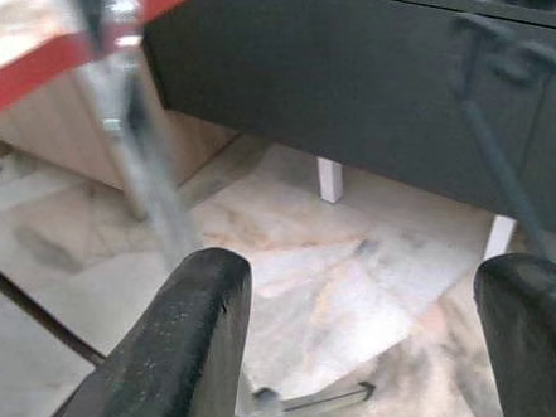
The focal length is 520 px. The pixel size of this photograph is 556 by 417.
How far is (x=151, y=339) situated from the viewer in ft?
0.222

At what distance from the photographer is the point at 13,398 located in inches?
36.65

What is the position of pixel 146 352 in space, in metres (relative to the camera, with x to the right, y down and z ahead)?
(-0.016, 0.018, 0.065)

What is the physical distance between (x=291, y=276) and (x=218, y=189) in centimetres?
32.3

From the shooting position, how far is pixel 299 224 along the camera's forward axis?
3.647 feet

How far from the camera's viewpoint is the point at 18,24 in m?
0.343

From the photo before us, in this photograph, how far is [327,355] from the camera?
0.885 m

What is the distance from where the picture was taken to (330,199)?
1.113 m

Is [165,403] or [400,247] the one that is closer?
[165,403]

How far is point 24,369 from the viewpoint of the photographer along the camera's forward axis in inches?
38.13

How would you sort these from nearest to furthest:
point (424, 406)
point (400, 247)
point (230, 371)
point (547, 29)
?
point (230, 371) < point (547, 29) < point (424, 406) < point (400, 247)

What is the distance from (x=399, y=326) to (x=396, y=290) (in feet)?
0.261

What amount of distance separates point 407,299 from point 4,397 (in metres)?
0.745

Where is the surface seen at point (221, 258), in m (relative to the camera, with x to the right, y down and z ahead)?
(-0.010, 0.009, 0.092)

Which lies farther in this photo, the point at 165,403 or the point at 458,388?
the point at 458,388

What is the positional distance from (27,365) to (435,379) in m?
0.739

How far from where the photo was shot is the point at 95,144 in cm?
104.3

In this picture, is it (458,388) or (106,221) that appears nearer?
(458,388)

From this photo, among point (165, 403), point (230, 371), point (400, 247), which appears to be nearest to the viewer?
point (165, 403)

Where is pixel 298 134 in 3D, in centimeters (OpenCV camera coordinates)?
(3.8, -13.0, 91.8)

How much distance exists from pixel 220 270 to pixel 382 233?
0.999 metres

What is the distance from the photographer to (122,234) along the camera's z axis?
1178 mm

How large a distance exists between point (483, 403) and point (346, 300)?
0.995 ft
